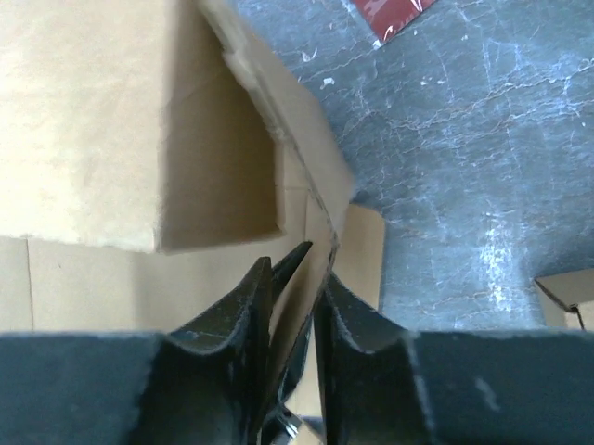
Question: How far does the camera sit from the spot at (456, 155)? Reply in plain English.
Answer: The distance between the lens and the spot at (456, 155) is 23.1 cm.

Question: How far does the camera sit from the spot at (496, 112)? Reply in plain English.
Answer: The distance between the lens and the spot at (496, 112) is 22.0 cm.

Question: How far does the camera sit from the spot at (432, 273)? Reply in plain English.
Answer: The distance between the lens and the spot at (432, 273) is 24.2 cm.

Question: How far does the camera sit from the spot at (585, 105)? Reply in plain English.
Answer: The distance between the lens and the spot at (585, 105) is 20.4 cm.

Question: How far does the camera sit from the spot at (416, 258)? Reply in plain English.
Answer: The distance between the lens and the spot at (416, 258) is 24.5 cm.

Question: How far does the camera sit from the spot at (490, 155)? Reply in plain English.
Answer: The distance between the lens and the spot at (490, 155) is 22.4 cm.

